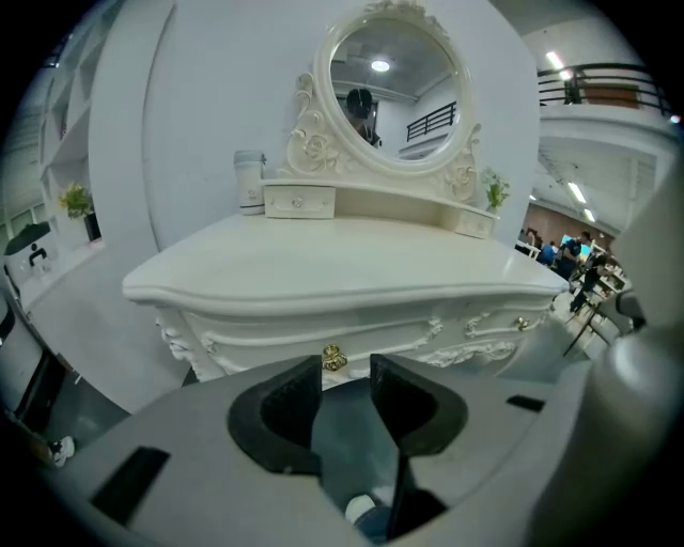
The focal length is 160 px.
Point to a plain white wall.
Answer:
[213,119]

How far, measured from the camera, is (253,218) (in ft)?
1.220

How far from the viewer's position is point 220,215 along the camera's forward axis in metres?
0.462

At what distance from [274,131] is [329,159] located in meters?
0.193

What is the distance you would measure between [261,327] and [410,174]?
0.559 metres

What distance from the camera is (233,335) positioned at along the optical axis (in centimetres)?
14.4

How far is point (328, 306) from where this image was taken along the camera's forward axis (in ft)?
0.445

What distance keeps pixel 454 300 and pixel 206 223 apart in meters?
0.741

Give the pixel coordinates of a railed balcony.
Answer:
[609,80]

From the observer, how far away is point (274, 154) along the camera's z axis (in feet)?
1.284

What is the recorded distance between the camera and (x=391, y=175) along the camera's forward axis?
44.3 centimetres

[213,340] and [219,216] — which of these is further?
[219,216]

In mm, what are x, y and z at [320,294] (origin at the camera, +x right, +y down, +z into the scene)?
(-21, 17, 137)

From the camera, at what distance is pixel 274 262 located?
18.1cm

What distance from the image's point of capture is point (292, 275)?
16.0 cm

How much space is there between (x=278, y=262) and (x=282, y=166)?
0.390 metres

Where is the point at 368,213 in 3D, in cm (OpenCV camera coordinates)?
(7.4, -19.2, 48.1)

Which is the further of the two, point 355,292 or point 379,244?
point 379,244

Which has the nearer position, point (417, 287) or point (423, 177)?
point (417, 287)
